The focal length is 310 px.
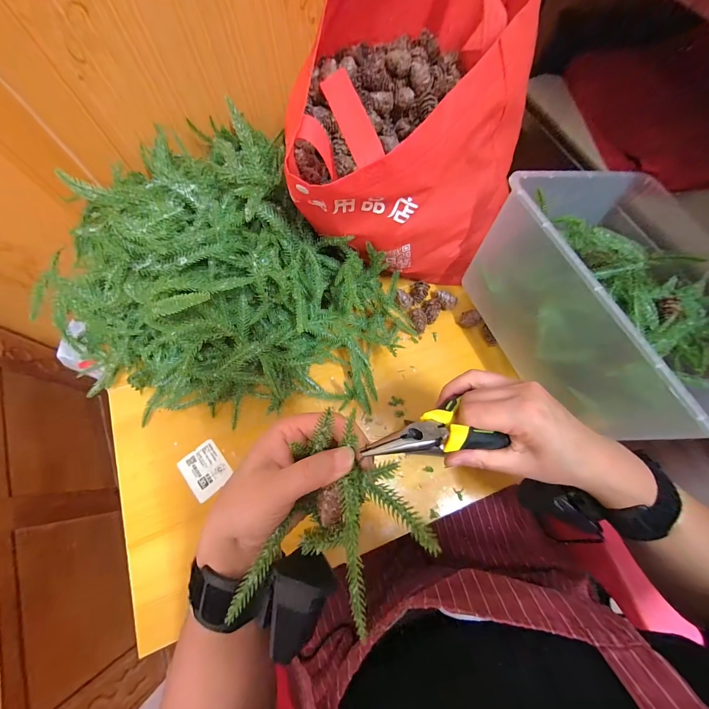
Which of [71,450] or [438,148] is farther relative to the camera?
[71,450]

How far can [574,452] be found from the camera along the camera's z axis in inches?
8.49

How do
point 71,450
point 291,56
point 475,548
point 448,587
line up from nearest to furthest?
point 448,587 < point 475,548 < point 291,56 < point 71,450

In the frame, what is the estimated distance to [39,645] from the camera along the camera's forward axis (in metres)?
0.46

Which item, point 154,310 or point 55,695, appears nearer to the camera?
point 154,310

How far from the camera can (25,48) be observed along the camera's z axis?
34.1 centimetres

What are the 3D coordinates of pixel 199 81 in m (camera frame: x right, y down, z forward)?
(-0.215, -0.378, 0.427)

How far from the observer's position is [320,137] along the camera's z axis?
10.58 inches

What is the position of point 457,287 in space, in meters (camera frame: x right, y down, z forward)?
(0.151, -0.098, 0.450)

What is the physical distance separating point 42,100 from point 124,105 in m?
0.09

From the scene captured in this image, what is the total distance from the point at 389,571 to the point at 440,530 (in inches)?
3.19

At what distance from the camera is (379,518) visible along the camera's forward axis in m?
0.36

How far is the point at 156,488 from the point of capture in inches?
14.65

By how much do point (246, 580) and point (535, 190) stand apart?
44.6cm

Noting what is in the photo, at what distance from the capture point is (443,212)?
0.34 m

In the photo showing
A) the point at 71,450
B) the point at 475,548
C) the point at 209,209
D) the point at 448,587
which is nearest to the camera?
the point at 448,587

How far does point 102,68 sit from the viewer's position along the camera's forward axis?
377 mm

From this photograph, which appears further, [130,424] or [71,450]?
[71,450]

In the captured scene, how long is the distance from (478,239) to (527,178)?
8.9 centimetres

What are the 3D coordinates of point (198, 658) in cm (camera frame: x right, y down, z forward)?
(-10.5, 20.5, 20.8)

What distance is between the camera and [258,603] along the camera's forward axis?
210mm

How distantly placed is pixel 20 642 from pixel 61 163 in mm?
682

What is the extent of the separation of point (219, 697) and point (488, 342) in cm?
43.1
